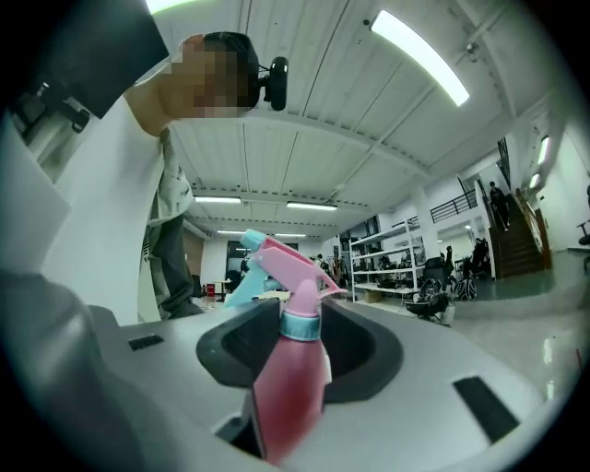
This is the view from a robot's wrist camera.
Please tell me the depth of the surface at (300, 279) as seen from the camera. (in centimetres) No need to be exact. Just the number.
10
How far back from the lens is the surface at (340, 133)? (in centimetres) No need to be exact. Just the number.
149
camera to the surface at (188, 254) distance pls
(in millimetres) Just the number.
4021
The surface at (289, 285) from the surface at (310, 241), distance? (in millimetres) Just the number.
5325
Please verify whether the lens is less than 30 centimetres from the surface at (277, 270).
Yes
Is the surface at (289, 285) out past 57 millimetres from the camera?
Yes
